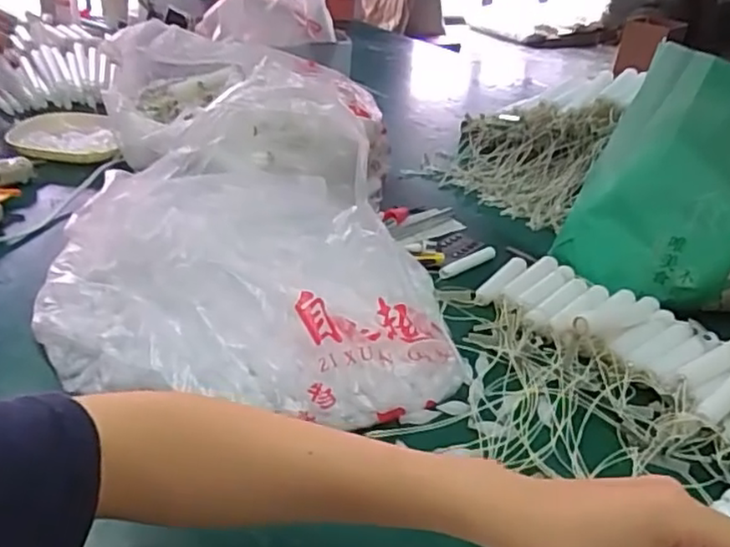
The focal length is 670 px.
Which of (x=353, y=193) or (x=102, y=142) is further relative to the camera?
(x=102, y=142)

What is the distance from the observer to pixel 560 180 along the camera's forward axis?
876mm

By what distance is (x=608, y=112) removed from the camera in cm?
85.9

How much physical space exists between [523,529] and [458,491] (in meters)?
0.033

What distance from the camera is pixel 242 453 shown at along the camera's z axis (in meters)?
0.328

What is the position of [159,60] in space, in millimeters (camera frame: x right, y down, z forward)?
(-252, -262, 835)

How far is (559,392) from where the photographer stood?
20.44 inches

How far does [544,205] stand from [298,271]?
0.429 metres

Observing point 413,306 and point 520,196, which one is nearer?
point 413,306

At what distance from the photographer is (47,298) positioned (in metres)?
0.561

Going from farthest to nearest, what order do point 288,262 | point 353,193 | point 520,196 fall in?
1. point 520,196
2. point 353,193
3. point 288,262

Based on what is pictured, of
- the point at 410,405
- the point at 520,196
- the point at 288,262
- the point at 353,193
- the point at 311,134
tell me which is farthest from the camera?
the point at 520,196

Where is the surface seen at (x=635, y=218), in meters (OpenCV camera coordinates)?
(0.253, -0.051, 0.612)

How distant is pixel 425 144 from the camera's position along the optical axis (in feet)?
3.581

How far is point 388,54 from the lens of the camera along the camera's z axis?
1.673 metres

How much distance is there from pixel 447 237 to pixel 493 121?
13.44 inches

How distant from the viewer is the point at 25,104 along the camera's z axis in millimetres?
1037

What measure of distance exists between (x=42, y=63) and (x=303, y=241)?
33.10 inches

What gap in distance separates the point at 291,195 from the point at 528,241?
1.027 ft

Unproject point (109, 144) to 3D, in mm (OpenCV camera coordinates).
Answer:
(-335, -169, 895)

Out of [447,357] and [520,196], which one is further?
[520,196]

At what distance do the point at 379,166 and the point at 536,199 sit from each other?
0.216 metres

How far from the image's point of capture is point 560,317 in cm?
58.0
